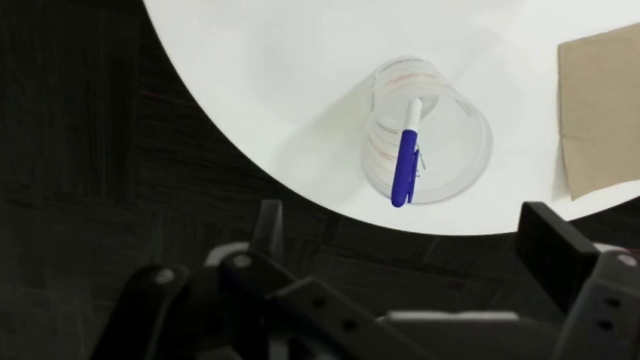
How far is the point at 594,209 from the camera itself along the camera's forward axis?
46.0cm

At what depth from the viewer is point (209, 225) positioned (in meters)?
1.411

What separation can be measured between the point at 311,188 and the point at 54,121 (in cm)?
107.2

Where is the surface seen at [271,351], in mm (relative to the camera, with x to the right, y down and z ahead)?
(-11, 38, 98)

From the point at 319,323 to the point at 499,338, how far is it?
3.7 centimetres

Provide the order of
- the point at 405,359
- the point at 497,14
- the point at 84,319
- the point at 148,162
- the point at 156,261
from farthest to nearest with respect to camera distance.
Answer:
the point at 84,319 > the point at 156,261 > the point at 148,162 > the point at 497,14 > the point at 405,359

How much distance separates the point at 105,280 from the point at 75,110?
0.669 m

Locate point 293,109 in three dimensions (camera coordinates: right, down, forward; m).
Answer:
(-0.025, -0.066, 0.405)

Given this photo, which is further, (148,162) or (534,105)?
(148,162)

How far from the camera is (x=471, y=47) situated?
37.0 cm

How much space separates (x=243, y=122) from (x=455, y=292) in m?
1.337

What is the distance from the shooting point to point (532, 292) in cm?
153.5

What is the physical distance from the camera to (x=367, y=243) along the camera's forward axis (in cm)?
143.3

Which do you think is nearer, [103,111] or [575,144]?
[575,144]

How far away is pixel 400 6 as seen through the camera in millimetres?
352

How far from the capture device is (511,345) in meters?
0.089

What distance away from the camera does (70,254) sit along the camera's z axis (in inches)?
58.92

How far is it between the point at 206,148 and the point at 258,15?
3.065 feet

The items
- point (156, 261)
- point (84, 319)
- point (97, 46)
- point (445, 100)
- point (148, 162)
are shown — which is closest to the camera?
point (445, 100)

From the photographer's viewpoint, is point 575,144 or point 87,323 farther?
point 87,323

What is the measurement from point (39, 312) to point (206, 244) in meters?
0.783

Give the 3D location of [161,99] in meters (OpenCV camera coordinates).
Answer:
(-0.426, -0.217, 1.169)

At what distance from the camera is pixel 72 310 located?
1661 mm
